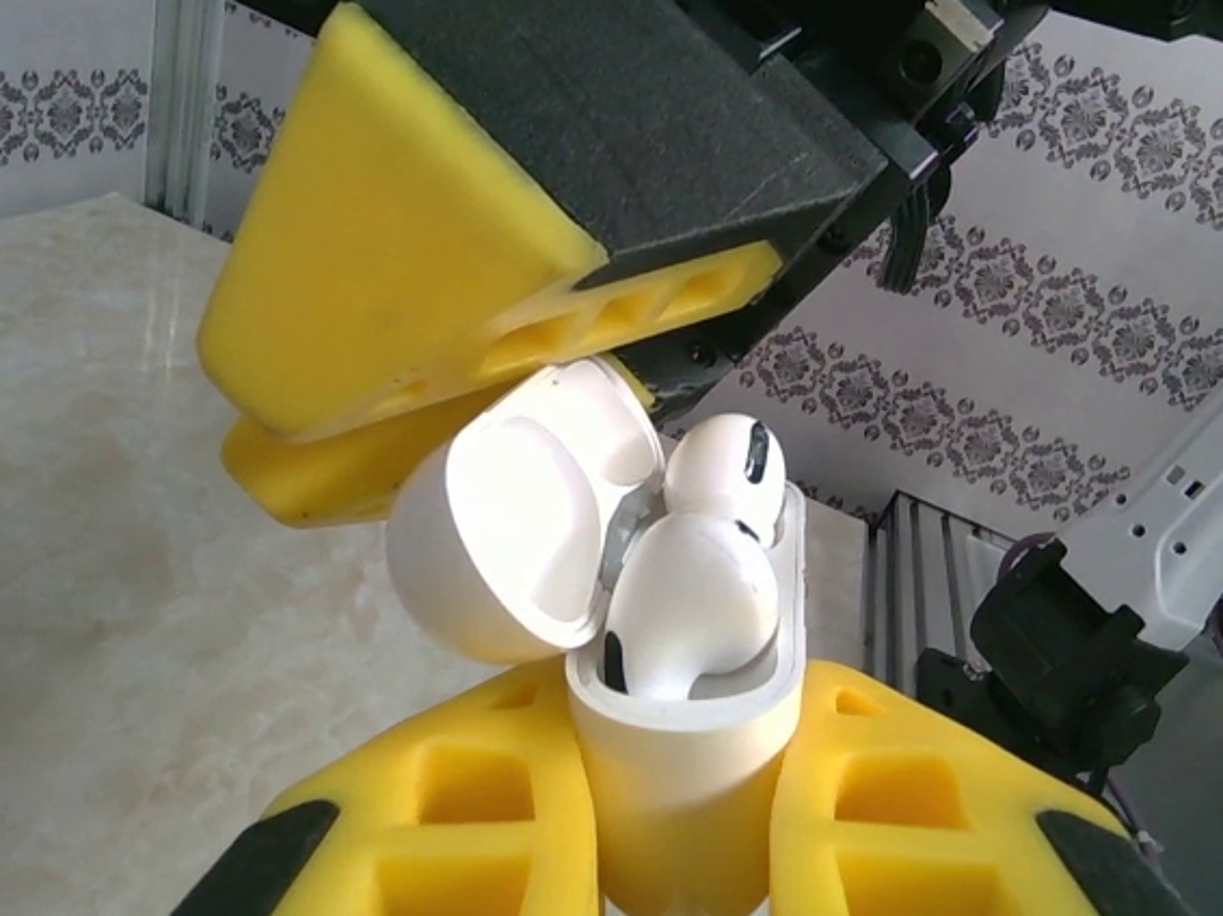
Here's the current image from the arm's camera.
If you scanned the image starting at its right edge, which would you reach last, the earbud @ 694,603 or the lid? the lid
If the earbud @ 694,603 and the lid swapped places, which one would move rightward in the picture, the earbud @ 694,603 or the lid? the lid
